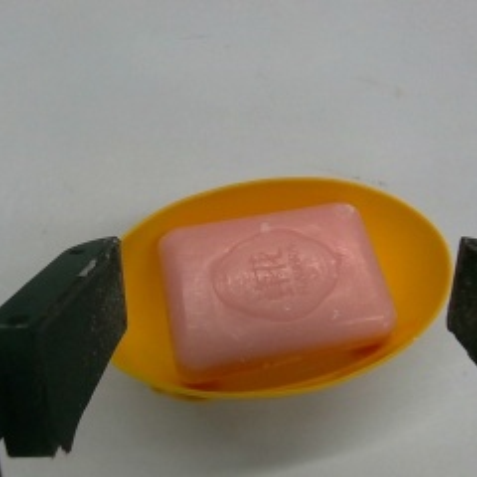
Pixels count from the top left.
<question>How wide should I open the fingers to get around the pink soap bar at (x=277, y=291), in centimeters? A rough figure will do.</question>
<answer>About 5 cm</answer>
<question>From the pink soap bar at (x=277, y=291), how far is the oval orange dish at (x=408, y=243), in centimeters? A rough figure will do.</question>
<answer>About 6 cm</answer>
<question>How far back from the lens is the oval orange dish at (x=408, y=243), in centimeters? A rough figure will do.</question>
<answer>About 16 cm</answer>
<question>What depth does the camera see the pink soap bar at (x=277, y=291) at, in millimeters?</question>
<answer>About 145 mm</answer>
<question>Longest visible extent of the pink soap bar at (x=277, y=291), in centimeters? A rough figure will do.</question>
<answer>About 7 cm</answer>
